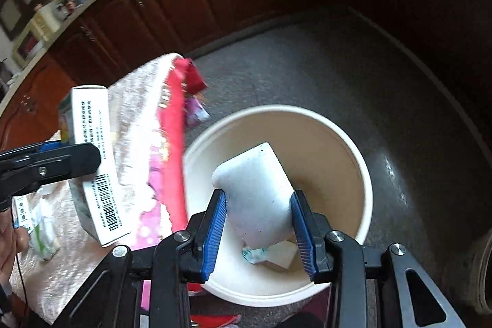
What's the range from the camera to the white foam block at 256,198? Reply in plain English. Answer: The distance from the camera to the white foam block at 256,198 is 10.4 centimeters.
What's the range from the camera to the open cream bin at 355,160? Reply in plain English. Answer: The distance from the camera to the open cream bin at 355,160 is 23.3 centimeters.
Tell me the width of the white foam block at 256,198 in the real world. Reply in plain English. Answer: The estimated width of the white foam block at 256,198 is 3.7 centimeters.
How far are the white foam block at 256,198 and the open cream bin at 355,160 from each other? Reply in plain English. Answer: distance from the white foam block at 256,198 to the open cream bin at 355,160 is roughly 17.7 centimeters
